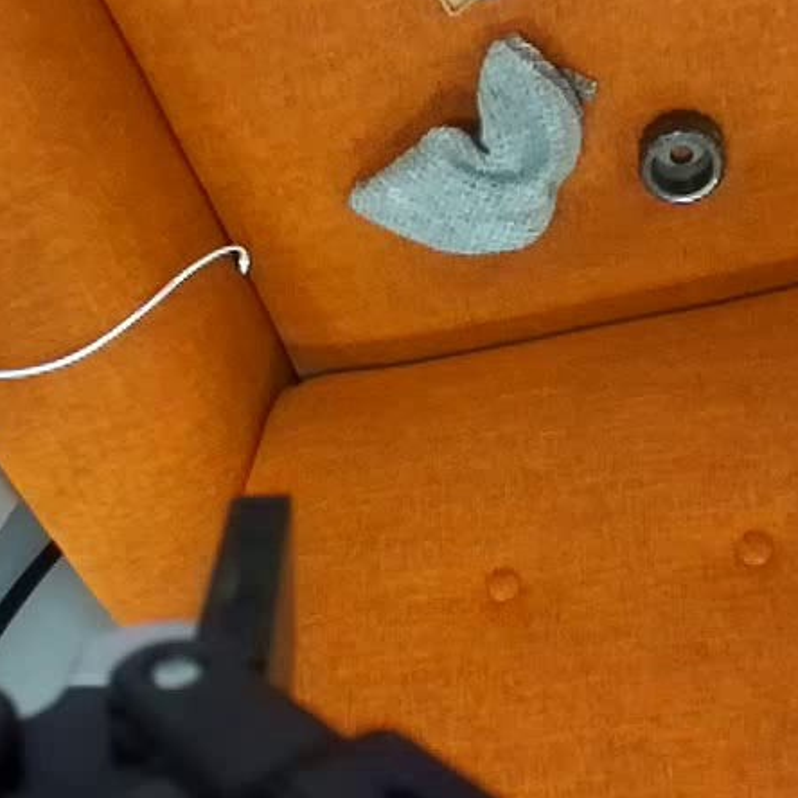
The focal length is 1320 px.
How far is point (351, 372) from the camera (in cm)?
112.5
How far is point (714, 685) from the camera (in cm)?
82.8
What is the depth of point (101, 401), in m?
1.023
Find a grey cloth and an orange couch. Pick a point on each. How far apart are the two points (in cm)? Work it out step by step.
Grey cloth: pixel (464, 191), depth ~ 92.9 cm
Orange couch: pixel (656, 457), depth ~ 92.4 cm
Offset in the image plane ~ 23.1 cm
Depth offset = 92.9 - 92.4 = 0.5 cm
Straight-line distance = sqrt(offset in the image plane**2 + depth offset**2) = sqrt(23.1**2 + 0.5**2) = 23.1 cm
